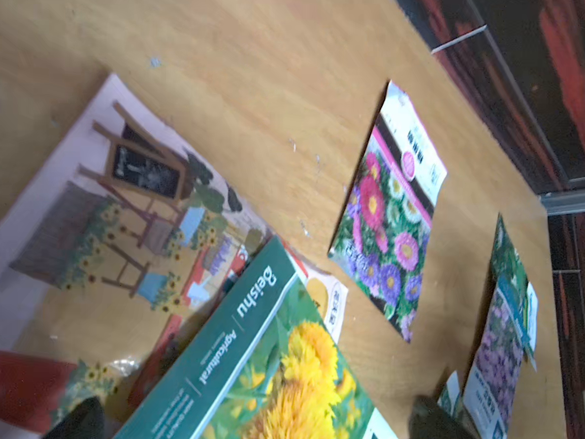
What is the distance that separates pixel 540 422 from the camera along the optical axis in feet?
1.69

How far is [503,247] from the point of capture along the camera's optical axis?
1.563 ft

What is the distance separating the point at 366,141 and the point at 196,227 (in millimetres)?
166

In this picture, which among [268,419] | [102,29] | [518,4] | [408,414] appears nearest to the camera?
[102,29]

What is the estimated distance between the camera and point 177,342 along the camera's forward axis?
0.13 m

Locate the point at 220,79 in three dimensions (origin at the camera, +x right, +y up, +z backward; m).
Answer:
(-0.038, 0.068, -0.168)

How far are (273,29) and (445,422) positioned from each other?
0.655 feet

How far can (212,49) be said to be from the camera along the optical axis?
16.7cm

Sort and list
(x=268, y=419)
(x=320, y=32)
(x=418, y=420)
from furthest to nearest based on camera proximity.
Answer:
(x=320, y=32), (x=268, y=419), (x=418, y=420)

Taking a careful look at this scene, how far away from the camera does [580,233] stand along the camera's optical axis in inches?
28.91

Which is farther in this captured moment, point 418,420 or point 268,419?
point 268,419

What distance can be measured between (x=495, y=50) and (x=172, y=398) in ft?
1.56

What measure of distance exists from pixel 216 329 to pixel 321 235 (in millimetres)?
95

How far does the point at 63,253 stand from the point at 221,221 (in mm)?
69

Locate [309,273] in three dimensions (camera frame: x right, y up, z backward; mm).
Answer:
(9, -29, -195)

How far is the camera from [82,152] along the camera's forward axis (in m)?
0.11

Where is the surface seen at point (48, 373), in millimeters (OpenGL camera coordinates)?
(-81, -48, -99)

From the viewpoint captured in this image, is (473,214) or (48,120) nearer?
(48,120)

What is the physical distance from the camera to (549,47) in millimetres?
409

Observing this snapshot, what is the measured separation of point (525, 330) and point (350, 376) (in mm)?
388

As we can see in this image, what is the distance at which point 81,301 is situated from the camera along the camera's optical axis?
0.357 feet

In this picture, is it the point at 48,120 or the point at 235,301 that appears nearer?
the point at 48,120

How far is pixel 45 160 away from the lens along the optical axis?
10.6 cm
